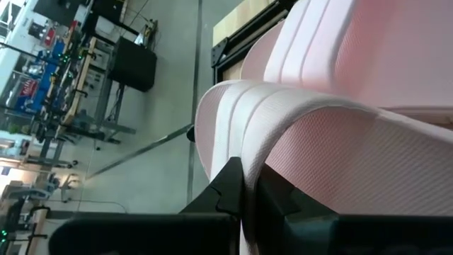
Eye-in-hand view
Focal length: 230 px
[INFO] measured depth of the pale pink slide located at (x=335, y=135): 13.3 cm
[INFO] the pale pink slide located at (x=335, y=135) left-right relation to gripper: right
